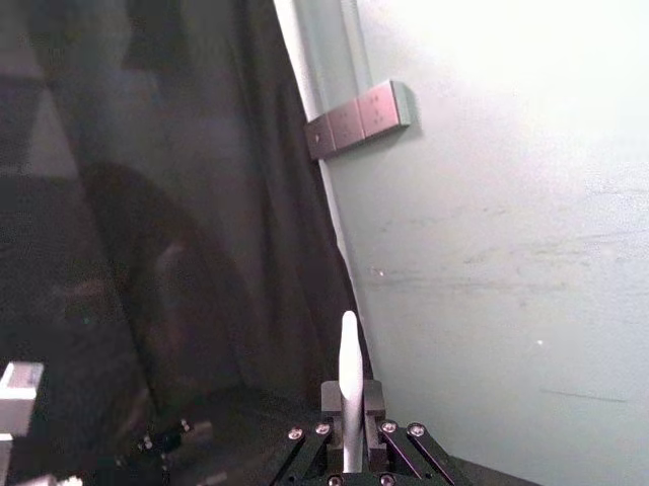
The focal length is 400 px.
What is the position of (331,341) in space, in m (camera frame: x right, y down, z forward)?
(0.018, 0.239, 0.976)

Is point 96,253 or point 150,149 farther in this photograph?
point 150,149

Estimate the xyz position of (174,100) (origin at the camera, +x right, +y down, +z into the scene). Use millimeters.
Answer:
(-324, -312, 864)

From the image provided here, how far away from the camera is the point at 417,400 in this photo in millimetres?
925

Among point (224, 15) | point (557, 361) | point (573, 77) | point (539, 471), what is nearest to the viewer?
point (573, 77)

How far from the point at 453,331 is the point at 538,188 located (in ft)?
1.085

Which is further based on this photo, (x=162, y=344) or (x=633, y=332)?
(x=162, y=344)

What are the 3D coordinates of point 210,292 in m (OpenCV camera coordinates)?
(-0.257, 0.110, 0.906)

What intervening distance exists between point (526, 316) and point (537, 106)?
0.357 meters

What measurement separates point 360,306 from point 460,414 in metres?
0.327

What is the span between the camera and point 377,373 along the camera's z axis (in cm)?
100.1

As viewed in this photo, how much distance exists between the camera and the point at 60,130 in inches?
29.59

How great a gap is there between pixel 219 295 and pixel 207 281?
42mm

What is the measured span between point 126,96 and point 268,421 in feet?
2.309

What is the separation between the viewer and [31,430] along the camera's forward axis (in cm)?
72.1

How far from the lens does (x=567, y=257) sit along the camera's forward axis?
64.3cm

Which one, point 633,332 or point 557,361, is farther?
point 557,361

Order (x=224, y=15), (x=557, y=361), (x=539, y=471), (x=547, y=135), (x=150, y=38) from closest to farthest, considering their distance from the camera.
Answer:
1. (x=547, y=135)
2. (x=557, y=361)
3. (x=539, y=471)
4. (x=150, y=38)
5. (x=224, y=15)

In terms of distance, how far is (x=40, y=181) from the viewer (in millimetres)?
734

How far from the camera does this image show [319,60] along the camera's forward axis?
923mm

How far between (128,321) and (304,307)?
1.272 feet

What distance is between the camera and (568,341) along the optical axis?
2.187 ft

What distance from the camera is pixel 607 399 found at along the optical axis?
0.641m
